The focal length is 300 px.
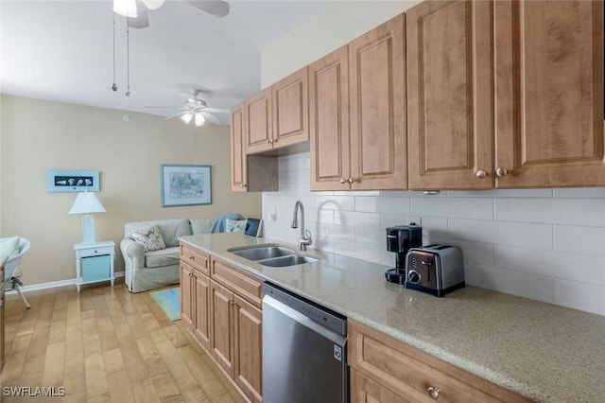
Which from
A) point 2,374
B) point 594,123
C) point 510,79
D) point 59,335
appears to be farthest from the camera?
point 59,335

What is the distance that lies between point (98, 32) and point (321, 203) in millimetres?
2356

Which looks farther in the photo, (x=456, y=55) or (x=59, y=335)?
(x=59, y=335)

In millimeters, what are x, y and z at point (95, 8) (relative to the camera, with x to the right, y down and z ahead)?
(-1518, -1408, 2219)

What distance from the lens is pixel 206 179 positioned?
18.9 ft

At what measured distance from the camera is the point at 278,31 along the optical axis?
2.63 meters

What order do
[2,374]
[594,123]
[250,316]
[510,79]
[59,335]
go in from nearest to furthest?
[594,123] → [510,79] → [250,316] → [2,374] → [59,335]

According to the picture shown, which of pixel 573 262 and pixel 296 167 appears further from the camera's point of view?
pixel 296 167

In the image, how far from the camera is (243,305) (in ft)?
6.18

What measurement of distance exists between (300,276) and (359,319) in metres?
0.54

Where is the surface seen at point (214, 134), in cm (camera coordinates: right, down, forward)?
(-170, -128, 583)

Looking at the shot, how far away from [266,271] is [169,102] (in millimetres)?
3858

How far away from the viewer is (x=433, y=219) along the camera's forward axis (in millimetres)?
1579

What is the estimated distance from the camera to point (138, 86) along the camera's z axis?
380 centimetres

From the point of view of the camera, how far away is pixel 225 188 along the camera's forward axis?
19.7 feet

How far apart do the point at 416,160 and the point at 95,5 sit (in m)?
2.48

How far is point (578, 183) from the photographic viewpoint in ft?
2.89

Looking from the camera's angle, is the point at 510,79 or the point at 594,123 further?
the point at 510,79

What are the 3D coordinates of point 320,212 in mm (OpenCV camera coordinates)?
(139, 82, 2293)

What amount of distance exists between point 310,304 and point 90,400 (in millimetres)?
1824

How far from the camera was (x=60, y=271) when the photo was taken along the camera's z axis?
4.44m

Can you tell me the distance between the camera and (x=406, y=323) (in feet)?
3.44

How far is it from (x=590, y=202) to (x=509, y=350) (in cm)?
65
